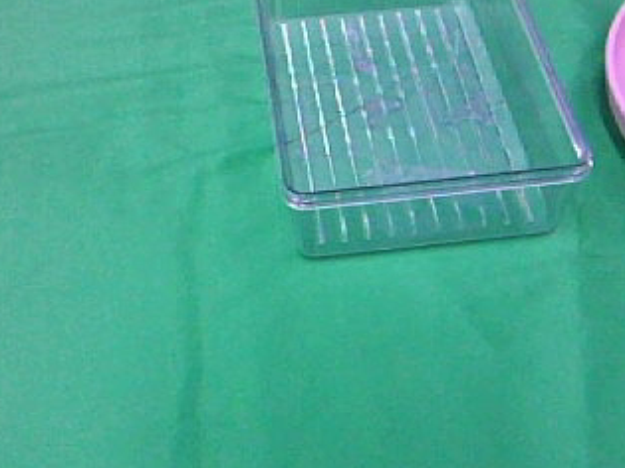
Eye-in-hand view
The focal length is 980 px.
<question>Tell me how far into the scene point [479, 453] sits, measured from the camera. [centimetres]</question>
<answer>Depth: 38.8 cm.</answer>
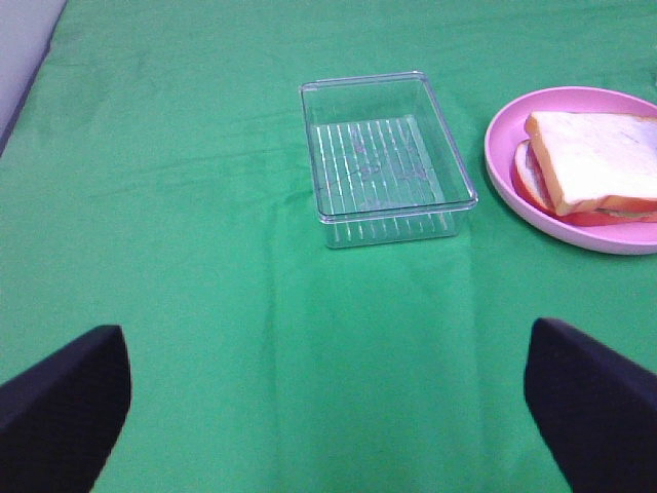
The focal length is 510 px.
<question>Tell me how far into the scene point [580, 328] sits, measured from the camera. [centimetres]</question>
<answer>Depth: 39.5 cm.</answer>
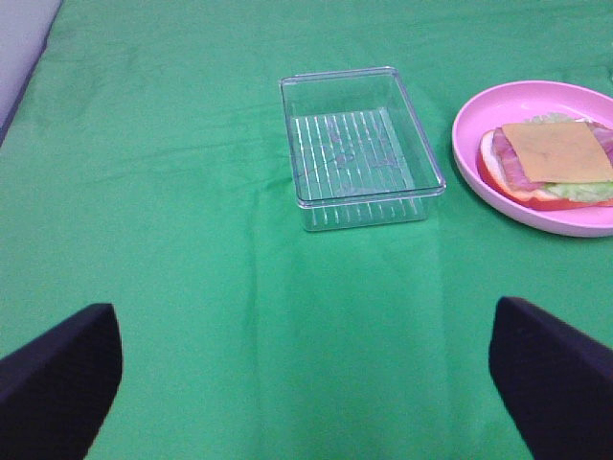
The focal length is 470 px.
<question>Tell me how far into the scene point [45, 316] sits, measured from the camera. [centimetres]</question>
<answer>Depth: 39.7 cm.</answer>
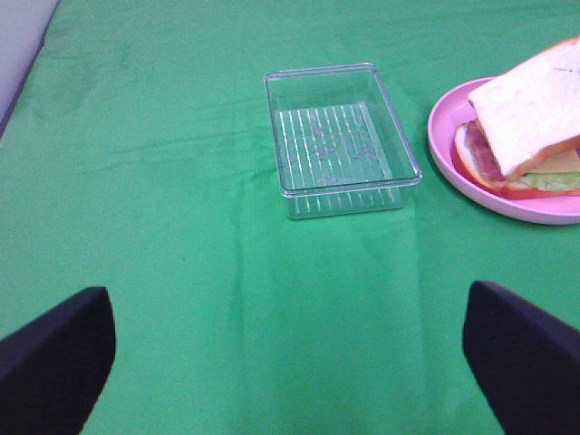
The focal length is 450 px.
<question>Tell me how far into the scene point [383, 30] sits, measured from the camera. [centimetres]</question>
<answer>Depth: 67.2 cm.</answer>
